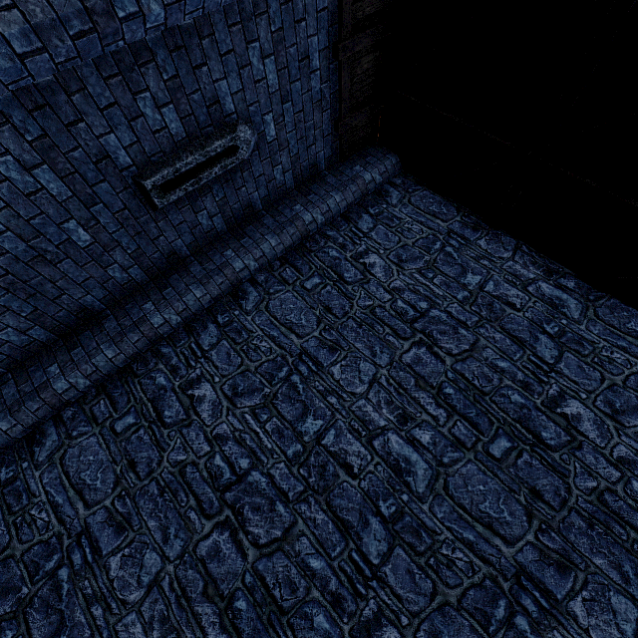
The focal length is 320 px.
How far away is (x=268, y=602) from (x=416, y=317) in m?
3.97

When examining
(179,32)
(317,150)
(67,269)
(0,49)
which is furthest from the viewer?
(317,150)

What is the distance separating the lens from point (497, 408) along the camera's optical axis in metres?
4.21

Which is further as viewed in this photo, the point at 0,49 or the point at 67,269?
the point at 67,269

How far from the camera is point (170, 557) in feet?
12.0

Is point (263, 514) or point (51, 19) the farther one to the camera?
point (263, 514)

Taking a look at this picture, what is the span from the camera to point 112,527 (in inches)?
151

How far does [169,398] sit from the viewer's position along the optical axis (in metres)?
4.55

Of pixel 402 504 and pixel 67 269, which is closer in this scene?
pixel 402 504

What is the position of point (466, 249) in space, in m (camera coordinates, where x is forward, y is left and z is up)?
(5.48, -2.53, 1.19)

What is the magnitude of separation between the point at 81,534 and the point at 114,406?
153 centimetres

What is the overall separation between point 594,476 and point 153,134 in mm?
6625

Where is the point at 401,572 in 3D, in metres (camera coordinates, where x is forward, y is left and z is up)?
(3.46, -0.89, -2.75)

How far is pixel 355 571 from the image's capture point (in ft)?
11.4

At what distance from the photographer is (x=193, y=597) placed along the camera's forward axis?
137 inches

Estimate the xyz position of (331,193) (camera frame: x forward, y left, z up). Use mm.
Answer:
(5883, -230, 2307)

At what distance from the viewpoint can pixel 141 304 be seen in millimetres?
4941

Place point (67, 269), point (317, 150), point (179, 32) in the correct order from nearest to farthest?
point (179, 32) < point (67, 269) < point (317, 150)

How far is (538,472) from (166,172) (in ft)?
19.4

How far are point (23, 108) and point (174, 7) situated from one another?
1.70 meters

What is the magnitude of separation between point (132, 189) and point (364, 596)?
5436 mm

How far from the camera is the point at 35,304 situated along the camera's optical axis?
4.16m

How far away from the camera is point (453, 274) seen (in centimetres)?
526
